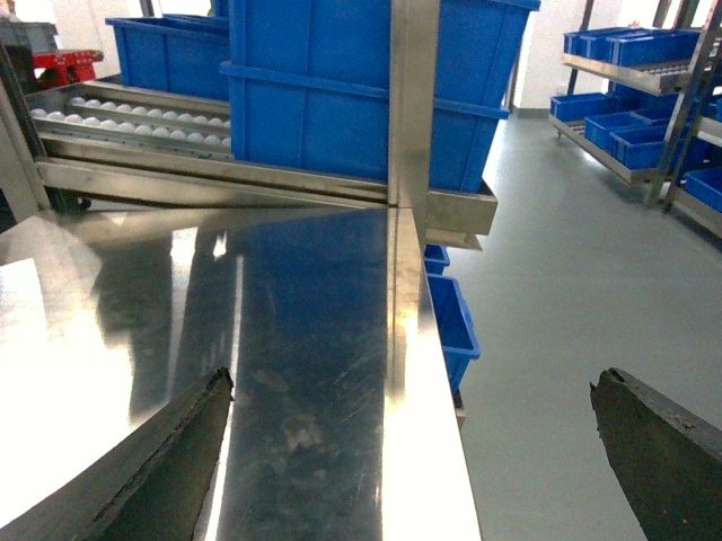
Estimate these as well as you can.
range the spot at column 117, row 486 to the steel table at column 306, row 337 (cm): 38
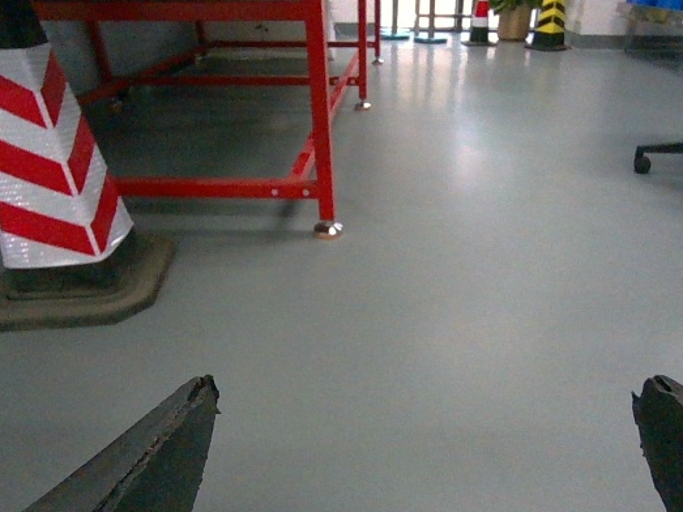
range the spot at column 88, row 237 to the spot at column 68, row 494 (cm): 113
